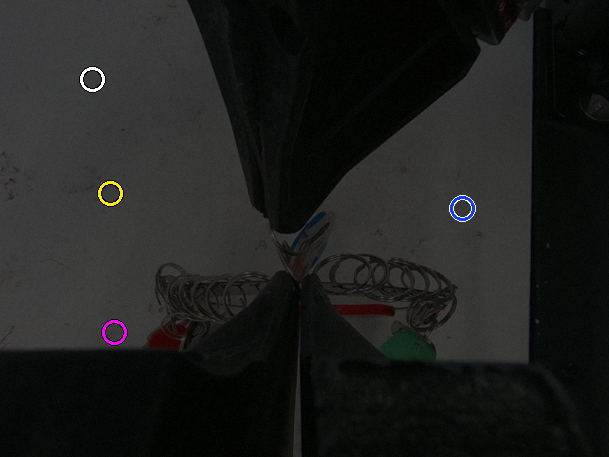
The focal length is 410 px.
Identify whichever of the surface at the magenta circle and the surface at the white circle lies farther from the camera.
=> the surface at the white circle
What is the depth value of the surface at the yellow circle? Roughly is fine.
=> 27 cm
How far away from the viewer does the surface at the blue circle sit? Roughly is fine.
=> 29 cm
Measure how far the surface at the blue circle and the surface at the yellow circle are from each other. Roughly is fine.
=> 24 cm
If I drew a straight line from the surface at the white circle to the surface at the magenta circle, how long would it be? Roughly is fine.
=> 19 cm
